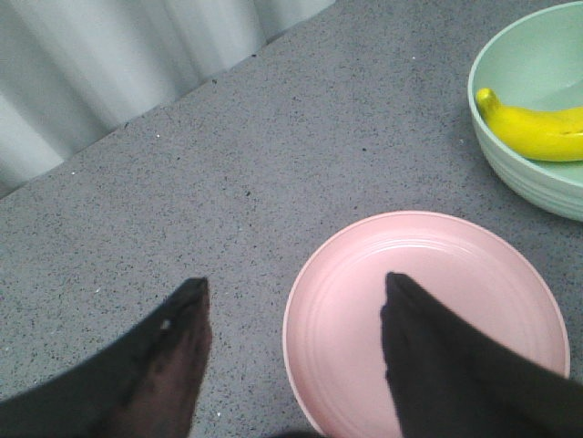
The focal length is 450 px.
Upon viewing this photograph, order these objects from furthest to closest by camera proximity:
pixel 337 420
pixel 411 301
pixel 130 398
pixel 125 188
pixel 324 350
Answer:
pixel 125 188, pixel 324 350, pixel 337 420, pixel 411 301, pixel 130 398

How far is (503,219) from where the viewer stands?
15.09 inches

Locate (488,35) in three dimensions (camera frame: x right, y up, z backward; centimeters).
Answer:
(22.3, 18.7, -51.4)

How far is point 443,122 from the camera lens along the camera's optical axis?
45.7 cm

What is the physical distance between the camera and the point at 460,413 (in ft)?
0.225

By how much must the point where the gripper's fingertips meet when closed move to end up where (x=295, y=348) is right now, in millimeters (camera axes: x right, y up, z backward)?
(3, -82, -236)

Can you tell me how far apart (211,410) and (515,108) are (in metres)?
0.333

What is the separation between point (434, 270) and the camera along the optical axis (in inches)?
14.39

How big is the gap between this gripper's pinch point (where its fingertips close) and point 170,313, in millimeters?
37

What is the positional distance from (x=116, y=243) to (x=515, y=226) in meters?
0.376

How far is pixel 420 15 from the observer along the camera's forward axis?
0.559 meters

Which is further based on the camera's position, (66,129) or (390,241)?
(66,129)

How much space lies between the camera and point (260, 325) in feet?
1.241

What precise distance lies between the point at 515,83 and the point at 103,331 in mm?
430

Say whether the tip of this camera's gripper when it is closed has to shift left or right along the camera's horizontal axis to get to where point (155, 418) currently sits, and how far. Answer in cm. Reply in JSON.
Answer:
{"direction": "left", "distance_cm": 2.2}

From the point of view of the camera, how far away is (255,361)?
0.362 meters

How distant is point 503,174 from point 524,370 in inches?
11.96

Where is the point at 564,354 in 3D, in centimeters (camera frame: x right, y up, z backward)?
(18.0, -10.2, -29.9)

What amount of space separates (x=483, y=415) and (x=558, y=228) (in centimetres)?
36.3

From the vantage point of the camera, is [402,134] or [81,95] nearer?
[402,134]

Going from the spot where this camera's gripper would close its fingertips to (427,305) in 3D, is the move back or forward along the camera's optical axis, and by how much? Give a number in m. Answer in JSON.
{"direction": "back", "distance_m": 0.022}

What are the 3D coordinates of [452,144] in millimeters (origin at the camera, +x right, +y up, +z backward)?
(156, 54, -438)

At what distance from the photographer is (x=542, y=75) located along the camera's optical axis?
0.408 meters

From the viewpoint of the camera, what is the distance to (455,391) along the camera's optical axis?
0.070 metres

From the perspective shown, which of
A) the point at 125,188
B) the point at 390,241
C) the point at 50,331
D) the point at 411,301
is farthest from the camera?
the point at 125,188

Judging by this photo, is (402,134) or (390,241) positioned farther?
(402,134)

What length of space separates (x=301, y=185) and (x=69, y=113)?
28.0 cm
